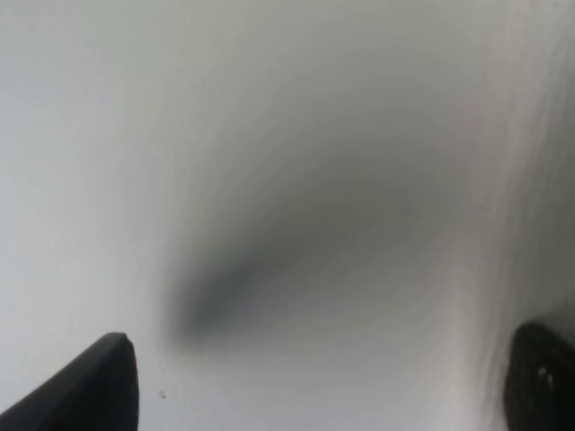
(1) Which one is deeper in the image, the point at (499,34) or the point at (322,318)?
Solution: That's the point at (322,318).
(2) Which one is deeper in the image, the point at (444,246) or the point at (11,391)?
Solution: That's the point at (11,391).
(3) Which one is deeper in the image, the point at (392,141) or the point at (178,397)?
Solution: That's the point at (178,397).
(4) depth of the point at (377,377)
Solution: 135 mm.
